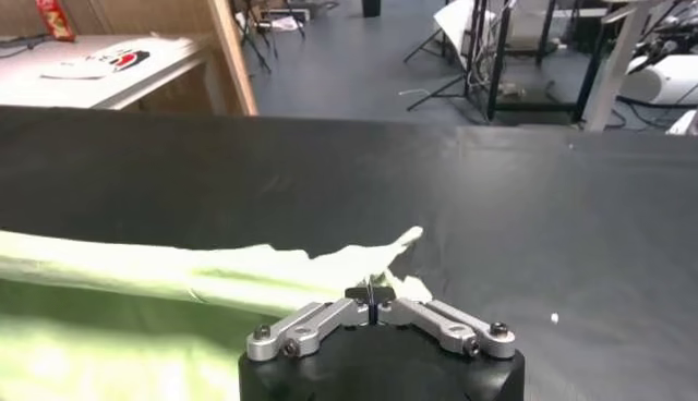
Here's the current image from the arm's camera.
Prompt: delta depth the spot at pixel <652, 206> vs the shirt @ <164, 278>? Give it in millimeters. Just the number.
Response: 120

Prompt: Is it the spot at pixel <266, 152> or the spot at pixel <309, 202> that's closer to the camera?
Response: spot at pixel <309, 202>

Prompt: What is the depth value of the spot at pixel <187, 101>? Give it in millimeters. Just the number.
Response: 1341

Prompt: which one closer to camera, the spot at pixel <581, 72> or the spot at pixel <509, 107>?
Response: spot at pixel <509, 107>

